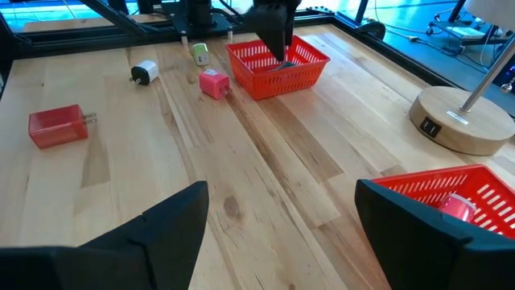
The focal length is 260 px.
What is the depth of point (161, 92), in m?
0.436
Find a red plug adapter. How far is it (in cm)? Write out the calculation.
Pixel: (58, 127)
Endpoints: (58, 108), (66, 142)
Size in the image = √((66 − 58)² + (142 − 108)²) = 35 px
True size ≈ 4.7 cm
Distance from the camera = focal length × true size ÷ size in the image = 260 × 4.7 ÷ 35 = 34.9 cm
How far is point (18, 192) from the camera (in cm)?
28.1
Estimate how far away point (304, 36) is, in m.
0.658
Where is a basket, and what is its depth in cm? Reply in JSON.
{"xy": [265, 84], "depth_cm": 41.8}
